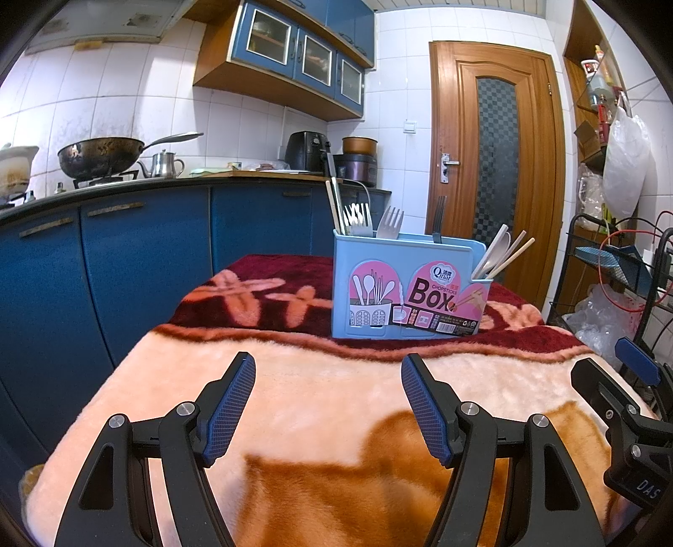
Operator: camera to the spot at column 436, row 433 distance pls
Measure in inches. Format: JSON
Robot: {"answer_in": 2.7}
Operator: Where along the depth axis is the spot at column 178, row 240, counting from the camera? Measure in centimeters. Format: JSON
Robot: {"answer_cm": 60.2}
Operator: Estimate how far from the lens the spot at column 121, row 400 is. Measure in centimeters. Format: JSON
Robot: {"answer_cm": 14.4}
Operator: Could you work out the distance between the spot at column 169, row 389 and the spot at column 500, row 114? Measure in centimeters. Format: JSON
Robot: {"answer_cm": 176.1}
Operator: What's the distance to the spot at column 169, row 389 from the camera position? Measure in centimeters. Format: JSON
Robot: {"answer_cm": 17.0}
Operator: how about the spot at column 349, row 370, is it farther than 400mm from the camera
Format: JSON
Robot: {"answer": false}
